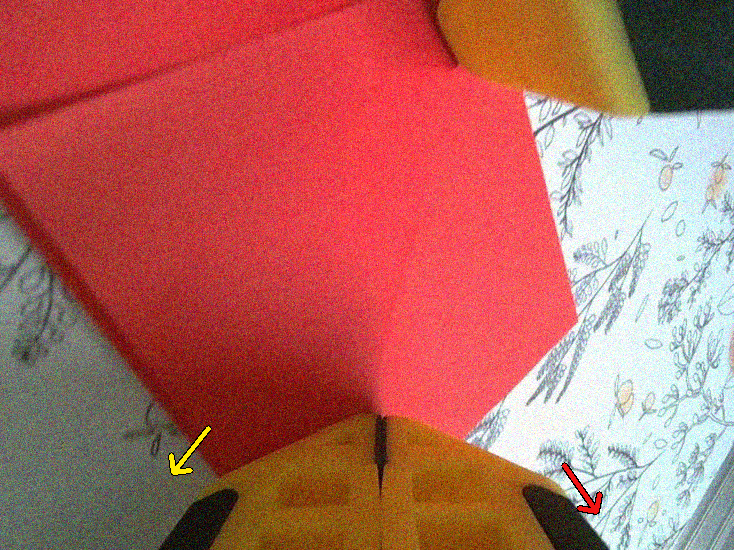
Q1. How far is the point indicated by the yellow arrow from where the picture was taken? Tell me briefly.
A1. 2.9 in from the camera.

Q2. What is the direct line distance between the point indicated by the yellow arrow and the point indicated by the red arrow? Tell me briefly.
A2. approx 5.9 in

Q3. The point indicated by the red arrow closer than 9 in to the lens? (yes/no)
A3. yes

